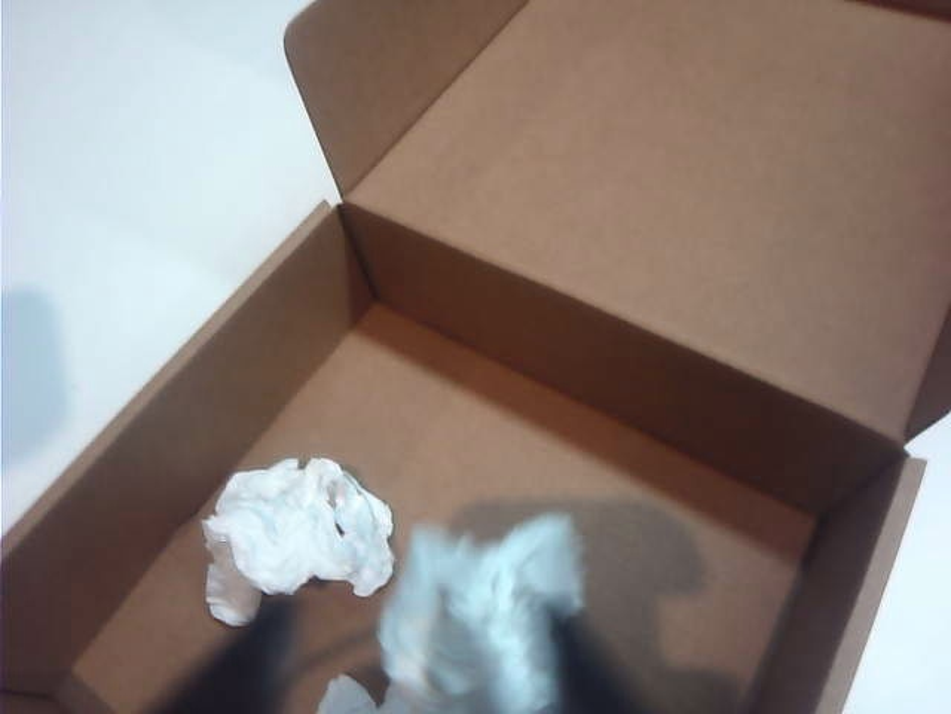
- gap fingertips the box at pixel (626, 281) (centimeters): 14.0
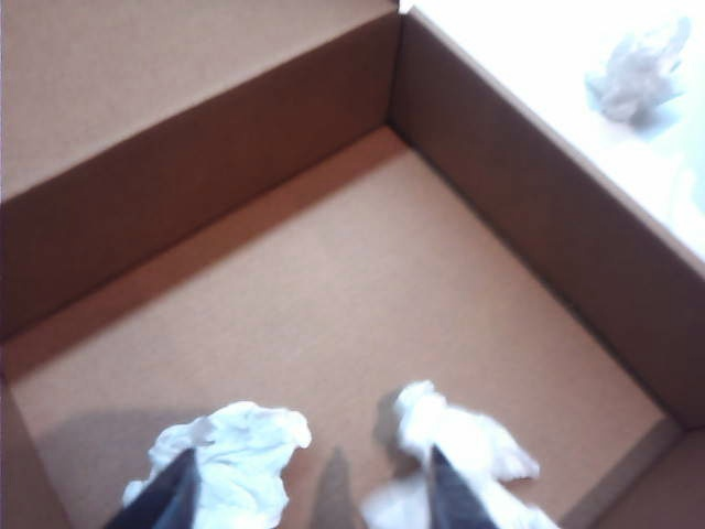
- gap fingertips the box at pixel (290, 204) (centimeters): 14.4
